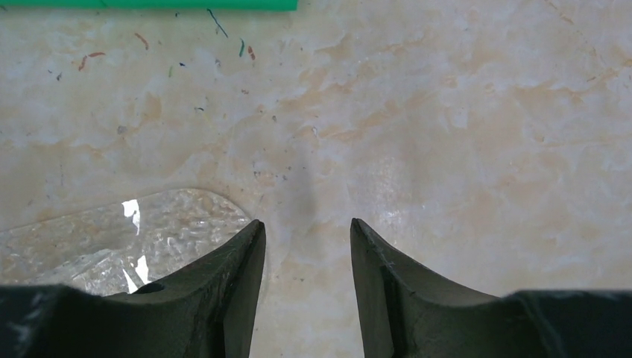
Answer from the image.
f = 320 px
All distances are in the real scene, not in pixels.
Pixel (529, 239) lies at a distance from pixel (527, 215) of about 0.7 inches.
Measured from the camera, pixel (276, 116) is 9.1 inches away.
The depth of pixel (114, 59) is 9.0 inches.
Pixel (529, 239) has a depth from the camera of 9.3 inches.
